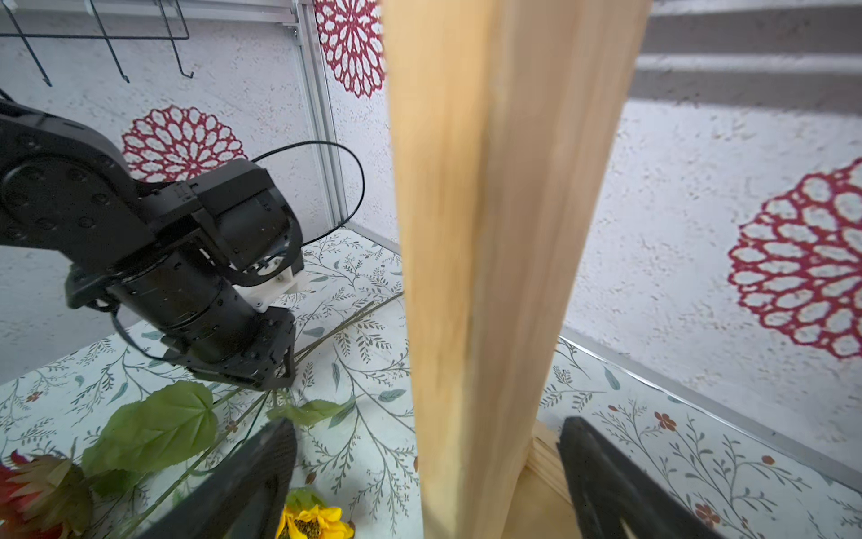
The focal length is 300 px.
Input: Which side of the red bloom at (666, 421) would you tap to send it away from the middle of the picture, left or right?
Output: left
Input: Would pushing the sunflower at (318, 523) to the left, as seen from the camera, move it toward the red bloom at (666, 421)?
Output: no
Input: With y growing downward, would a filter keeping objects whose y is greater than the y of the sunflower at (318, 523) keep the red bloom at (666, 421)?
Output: no
